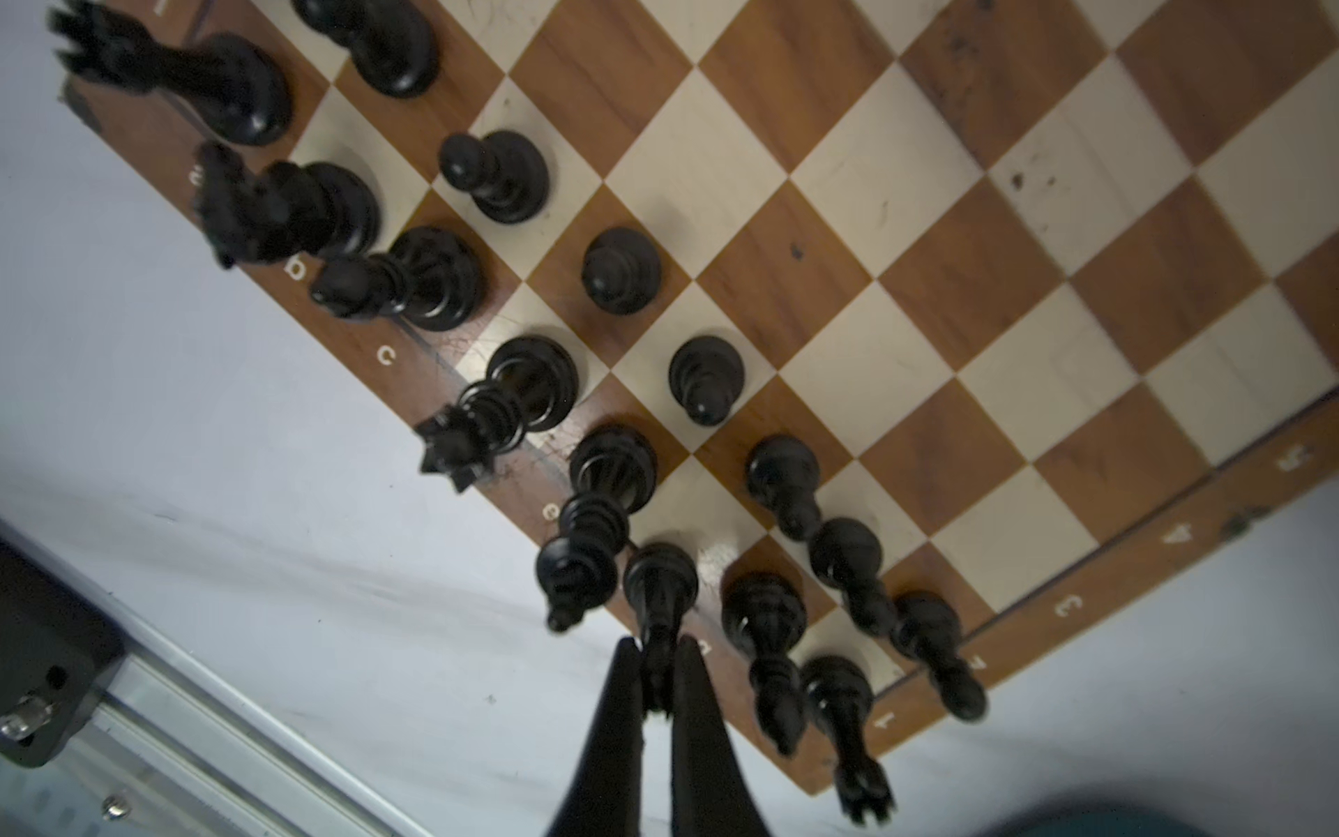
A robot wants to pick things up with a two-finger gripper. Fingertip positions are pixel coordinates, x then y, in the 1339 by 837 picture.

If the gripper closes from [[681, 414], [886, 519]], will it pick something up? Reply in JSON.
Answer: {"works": false, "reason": "blocked"}

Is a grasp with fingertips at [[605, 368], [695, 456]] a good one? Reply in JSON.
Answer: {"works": false, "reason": "misses"}

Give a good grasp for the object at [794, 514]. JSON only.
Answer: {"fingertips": [[700, 502], [861, 441]]}

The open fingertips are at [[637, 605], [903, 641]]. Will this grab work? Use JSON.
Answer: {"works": true}

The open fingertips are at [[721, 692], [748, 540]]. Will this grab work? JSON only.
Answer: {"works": true}

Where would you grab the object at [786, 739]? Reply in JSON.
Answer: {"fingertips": [[714, 572], [815, 682]]}

